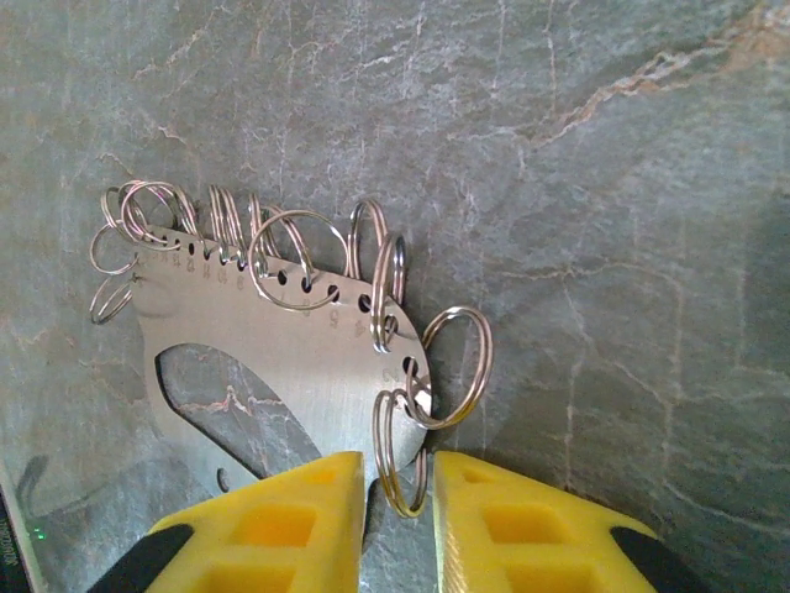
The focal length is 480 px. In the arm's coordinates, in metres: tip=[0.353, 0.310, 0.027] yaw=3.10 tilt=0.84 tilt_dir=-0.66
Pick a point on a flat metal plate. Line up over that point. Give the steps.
Flat metal plate: pixel (296, 358)
Where the gripper would land: (422, 465)
Error right in the image: about -0.040 m
Error up in the image: about 0.018 m
Image right, in the arm's axes = (cos(yaw), sin(yaw)) = (cos(3.10), sin(3.10)) = (-0.999, 0.042)
Image up, in the arm's axes = (-sin(yaw), cos(yaw)) = (-0.042, -0.999)
Move = error right * image right + error up * image up = -0.040 * (-0.999, 0.042) + 0.018 * (-0.042, -0.999) = (0.039, -0.020) m
New position = tip + move = (0.353, 0.310) + (0.039, -0.020) = (0.392, 0.290) m
Distance to move = sqrt(0.039^2 + (-0.020)^2) = 0.044 m
Lined up before moving (within 0.02 m)? 0.044 >= 0.02, so no
